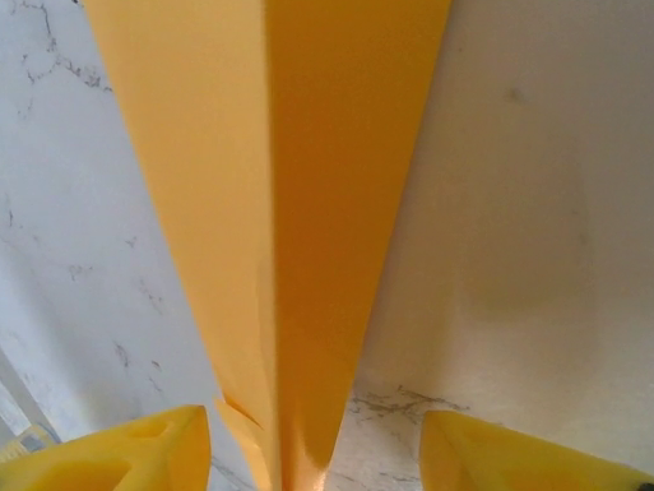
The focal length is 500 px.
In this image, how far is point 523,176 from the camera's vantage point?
66 mm

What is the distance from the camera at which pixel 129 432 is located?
0.078 metres

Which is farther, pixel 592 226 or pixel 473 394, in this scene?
pixel 473 394

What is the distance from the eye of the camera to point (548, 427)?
3.33 inches

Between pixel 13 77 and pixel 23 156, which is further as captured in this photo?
pixel 23 156

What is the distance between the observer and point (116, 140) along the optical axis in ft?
0.397

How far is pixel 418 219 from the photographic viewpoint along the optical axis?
0.079 metres

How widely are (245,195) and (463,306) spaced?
4.4cm

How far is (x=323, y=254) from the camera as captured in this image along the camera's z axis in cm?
8.6

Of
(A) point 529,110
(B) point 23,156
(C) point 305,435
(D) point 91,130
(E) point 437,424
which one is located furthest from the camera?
(B) point 23,156

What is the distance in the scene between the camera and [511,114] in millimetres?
63

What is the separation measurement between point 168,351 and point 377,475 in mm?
80

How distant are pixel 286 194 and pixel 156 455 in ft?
0.145

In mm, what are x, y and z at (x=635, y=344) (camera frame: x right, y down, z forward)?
(42, 13, 68)

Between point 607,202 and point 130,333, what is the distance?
0.529 feet

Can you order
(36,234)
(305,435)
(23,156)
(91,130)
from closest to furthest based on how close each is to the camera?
1. (305,435)
2. (91,130)
3. (23,156)
4. (36,234)

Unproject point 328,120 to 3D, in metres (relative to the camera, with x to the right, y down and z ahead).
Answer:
(0.000, -0.018, 0.073)

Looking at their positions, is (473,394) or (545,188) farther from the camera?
(473,394)

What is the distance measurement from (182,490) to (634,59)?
3.26 inches

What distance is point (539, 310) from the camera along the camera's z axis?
0.245 feet

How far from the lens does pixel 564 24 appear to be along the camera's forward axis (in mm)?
55

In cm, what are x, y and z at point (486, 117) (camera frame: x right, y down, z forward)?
(2.1, -1.6, 6.5)

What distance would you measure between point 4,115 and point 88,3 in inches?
2.91
